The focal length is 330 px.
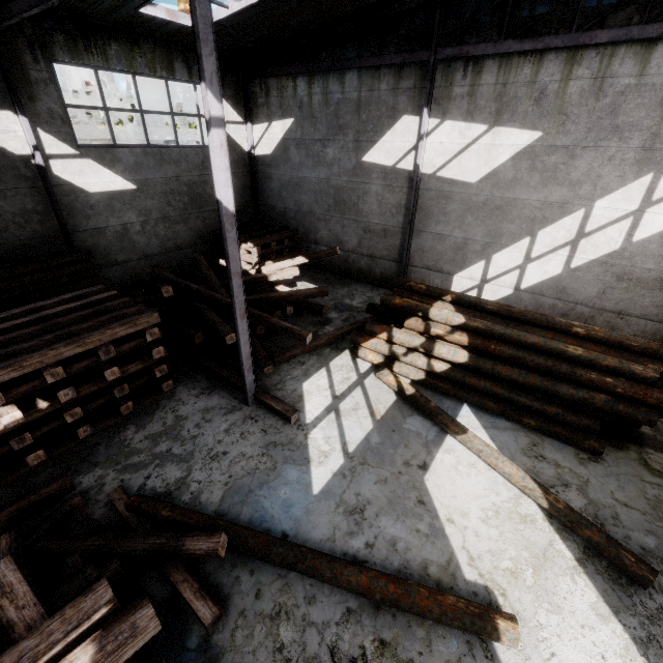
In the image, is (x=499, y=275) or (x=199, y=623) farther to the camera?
(x=499, y=275)

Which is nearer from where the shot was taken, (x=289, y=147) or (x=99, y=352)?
(x=99, y=352)

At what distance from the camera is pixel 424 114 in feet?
32.6

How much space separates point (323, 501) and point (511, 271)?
29.5 feet

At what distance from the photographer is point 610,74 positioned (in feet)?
25.0

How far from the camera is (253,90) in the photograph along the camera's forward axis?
44.0 feet

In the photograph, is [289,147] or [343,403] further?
[289,147]

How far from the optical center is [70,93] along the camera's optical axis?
136 ft

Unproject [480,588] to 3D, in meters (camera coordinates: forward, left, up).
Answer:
(4.48, -2.01, -3.48)

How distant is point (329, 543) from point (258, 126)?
15.2 m

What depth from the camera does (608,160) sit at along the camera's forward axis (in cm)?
820

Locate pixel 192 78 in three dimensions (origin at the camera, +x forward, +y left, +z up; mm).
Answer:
(11820, 4968, 9031)

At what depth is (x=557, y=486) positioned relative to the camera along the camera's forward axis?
5863mm

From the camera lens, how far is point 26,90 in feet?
28.4

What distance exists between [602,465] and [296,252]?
12.4 meters

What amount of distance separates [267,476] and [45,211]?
1019 centimetres

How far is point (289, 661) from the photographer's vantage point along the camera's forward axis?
12.5 feet

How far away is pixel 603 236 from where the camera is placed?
884 centimetres

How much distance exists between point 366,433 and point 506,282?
7.27m

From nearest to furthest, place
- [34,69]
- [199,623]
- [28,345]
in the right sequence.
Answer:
[199,623] < [28,345] < [34,69]

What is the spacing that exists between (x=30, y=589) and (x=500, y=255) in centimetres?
1198

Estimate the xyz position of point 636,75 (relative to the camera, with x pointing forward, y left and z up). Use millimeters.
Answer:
(7410, -6820, 5731)

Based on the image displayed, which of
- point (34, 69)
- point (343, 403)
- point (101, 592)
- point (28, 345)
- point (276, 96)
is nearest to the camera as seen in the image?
point (101, 592)
